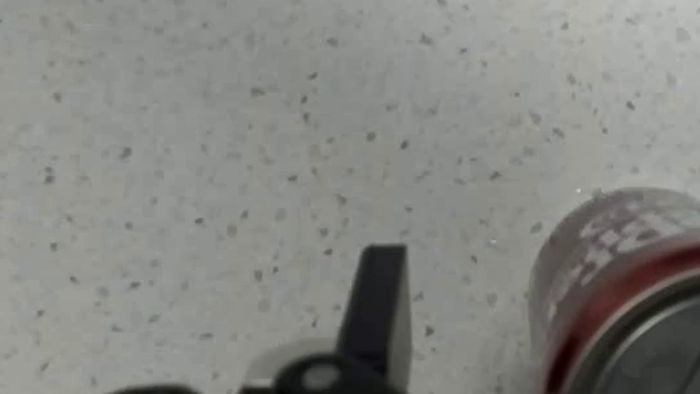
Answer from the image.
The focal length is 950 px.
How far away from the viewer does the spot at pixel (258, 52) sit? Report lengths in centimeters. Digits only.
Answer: 24.8
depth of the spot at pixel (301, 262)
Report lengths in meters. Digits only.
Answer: 0.251
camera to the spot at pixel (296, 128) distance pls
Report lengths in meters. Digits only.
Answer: 0.248
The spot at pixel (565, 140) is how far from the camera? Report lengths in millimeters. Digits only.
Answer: 238
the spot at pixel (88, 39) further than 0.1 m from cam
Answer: Yes
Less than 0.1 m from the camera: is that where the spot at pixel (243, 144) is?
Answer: No
